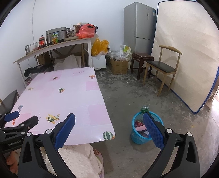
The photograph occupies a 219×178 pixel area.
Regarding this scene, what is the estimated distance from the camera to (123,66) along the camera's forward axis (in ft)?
5.136

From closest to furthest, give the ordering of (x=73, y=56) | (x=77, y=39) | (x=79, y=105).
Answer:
1. (x=79, y=105)
2. (x=77, y=39)
3. (x=73, y=56)

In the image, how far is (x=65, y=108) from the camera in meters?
0.309

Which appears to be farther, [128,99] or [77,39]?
[128,99]

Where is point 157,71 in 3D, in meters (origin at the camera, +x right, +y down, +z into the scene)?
(0.894, -0.345, 1.315)

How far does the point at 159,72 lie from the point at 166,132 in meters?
1.688

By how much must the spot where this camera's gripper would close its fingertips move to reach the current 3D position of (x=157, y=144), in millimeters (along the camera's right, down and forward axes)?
(48, 17, -69)

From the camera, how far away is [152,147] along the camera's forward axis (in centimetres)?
53.6

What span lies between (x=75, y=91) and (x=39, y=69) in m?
0.988

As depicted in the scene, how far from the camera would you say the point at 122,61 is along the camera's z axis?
1505 mm

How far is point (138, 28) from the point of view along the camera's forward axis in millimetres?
1318

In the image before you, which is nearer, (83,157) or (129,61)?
(83,157)

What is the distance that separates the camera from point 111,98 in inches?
42.99

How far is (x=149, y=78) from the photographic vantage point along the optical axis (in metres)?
1.527

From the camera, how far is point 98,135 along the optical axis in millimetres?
224

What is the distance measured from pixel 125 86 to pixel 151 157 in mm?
1036

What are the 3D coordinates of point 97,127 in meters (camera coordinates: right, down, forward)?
(-0.035, 0.116, 0.247)

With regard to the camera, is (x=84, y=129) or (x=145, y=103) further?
(x=145, y=103)

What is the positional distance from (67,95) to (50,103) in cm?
9.4

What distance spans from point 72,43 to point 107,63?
125.9 cm

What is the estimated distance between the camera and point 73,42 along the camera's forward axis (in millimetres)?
722

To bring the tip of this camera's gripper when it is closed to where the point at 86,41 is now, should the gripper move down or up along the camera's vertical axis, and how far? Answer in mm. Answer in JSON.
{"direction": "up", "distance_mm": 562}

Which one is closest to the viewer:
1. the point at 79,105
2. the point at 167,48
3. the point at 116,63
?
the point at 79,105

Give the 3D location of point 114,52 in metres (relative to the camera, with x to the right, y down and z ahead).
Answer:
(0.122, -0.841, 1.718)

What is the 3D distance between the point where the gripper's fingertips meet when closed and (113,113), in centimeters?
78.3

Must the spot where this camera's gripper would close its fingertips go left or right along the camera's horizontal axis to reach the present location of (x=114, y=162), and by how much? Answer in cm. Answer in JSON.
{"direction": "right", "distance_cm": 4.0}

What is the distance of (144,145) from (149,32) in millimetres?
2025
